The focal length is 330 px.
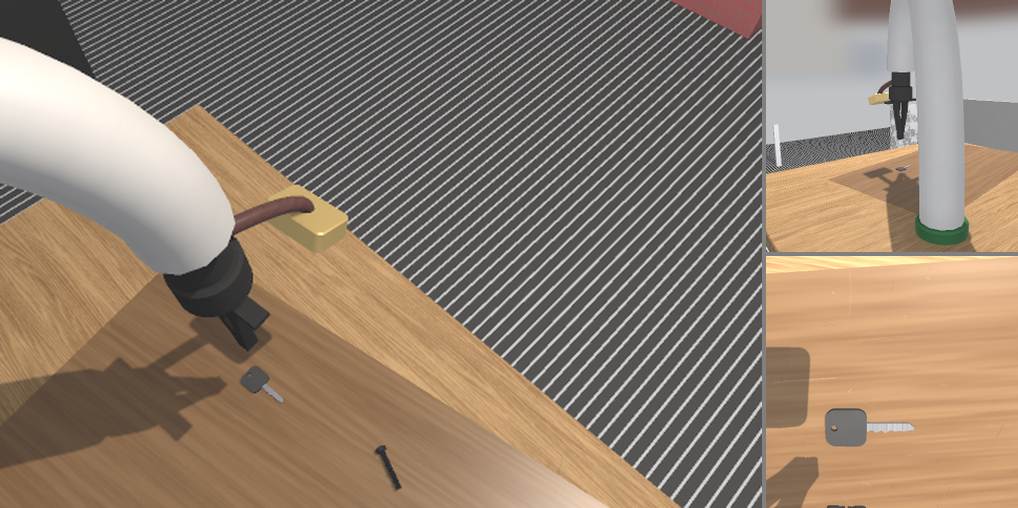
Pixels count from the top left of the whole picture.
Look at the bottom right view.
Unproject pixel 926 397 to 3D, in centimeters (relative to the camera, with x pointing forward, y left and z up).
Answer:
(19.7, -2.1, -0.9)

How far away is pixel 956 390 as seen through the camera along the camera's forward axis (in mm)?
197

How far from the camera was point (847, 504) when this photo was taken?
0.22 meters

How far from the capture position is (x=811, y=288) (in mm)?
172

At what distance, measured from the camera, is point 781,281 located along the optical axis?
0.557 ft

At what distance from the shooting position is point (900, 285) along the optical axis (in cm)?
17.5

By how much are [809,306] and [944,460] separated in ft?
0.42

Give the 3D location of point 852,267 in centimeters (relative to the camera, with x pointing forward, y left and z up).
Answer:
(17.0, 2.1, 6.0)

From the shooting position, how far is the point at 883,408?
198 millimetres

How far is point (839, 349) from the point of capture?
18.4 cm

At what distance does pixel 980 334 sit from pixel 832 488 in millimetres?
135

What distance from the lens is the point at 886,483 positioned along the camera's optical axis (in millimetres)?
216

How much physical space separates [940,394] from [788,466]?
107 millimetres

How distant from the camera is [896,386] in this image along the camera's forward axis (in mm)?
194

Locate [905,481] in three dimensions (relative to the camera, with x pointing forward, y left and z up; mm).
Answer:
(217, -9, -66)
